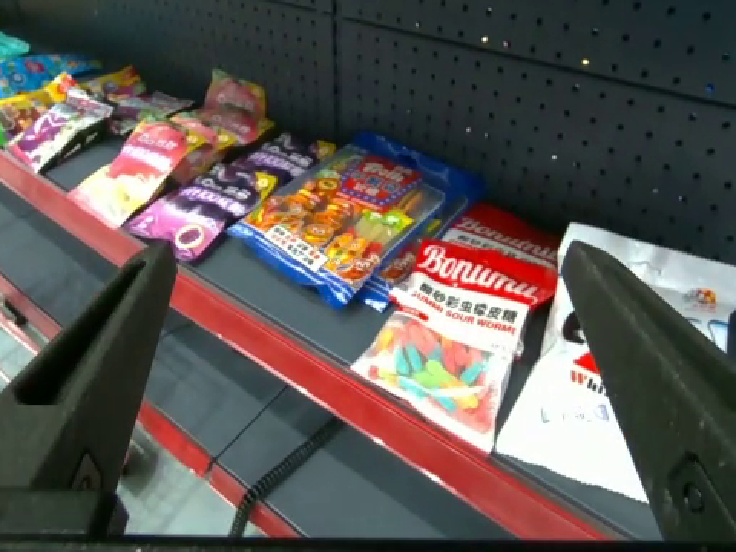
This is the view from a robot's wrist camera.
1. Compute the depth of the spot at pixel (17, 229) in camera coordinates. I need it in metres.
1.150 metres
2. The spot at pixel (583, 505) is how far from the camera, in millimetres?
365 millimetres
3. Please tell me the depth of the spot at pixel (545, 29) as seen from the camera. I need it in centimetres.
46.5 centimetres
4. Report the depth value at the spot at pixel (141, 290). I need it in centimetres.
10.3 centimetres
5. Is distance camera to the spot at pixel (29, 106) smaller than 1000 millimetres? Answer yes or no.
yes
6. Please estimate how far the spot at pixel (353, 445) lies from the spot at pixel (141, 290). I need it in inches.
30.3 inches
